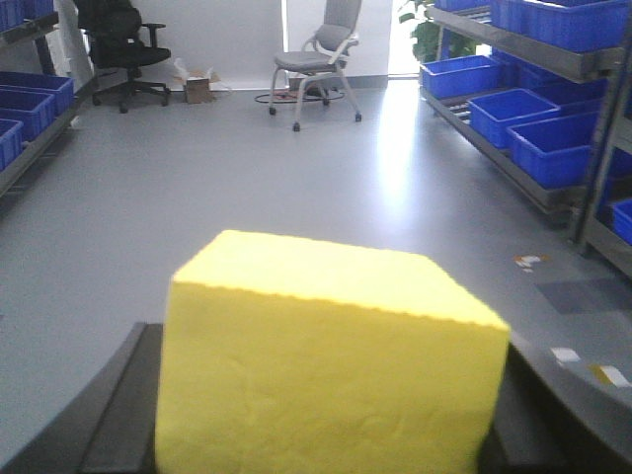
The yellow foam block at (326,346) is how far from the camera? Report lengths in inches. The camera is 3.0 in from the yellow foam block at (326,346).
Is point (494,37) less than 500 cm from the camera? Yes.
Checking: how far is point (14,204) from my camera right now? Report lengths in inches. It's roughly 97.3 in from the lens.
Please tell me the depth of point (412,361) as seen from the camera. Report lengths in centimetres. Its depth is about 7.6 cm.
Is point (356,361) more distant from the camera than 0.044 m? Yes.
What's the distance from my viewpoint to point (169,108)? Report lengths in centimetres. About 399.4 cm.
